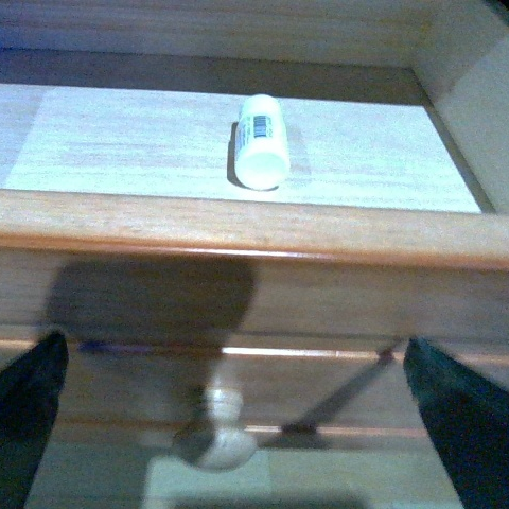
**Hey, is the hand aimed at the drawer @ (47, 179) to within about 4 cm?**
no

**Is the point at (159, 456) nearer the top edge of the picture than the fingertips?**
no

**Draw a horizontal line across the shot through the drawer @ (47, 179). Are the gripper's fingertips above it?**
no

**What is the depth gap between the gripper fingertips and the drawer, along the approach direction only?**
15.3 cm

